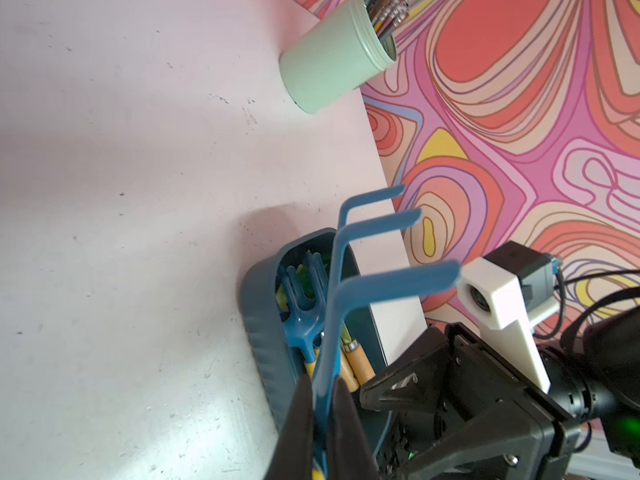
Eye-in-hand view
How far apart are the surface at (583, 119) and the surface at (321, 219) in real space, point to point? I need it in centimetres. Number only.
54.0
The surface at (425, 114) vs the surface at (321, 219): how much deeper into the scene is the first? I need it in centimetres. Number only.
24.0
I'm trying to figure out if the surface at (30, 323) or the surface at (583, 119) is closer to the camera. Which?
surface at (30, 323)
